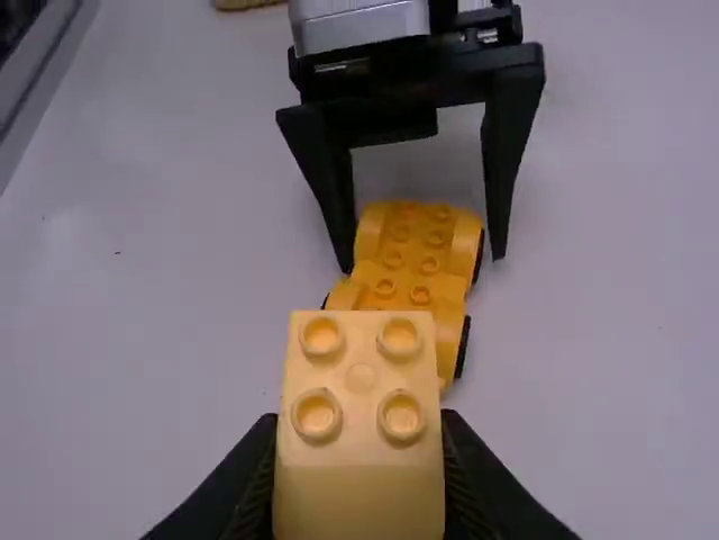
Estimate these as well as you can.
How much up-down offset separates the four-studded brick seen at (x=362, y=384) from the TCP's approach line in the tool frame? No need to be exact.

up 1 cm

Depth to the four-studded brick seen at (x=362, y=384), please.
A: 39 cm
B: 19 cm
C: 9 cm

C

